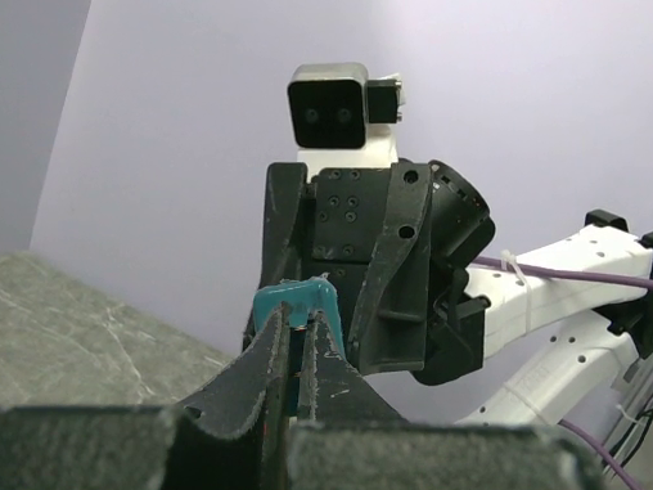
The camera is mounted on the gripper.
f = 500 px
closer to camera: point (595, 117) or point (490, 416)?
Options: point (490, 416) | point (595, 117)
point (490, 416)
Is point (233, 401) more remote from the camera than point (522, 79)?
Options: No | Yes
No
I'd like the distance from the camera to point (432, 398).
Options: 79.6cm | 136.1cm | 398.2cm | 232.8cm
79.6cm
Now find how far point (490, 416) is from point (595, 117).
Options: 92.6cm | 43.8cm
43.8cm
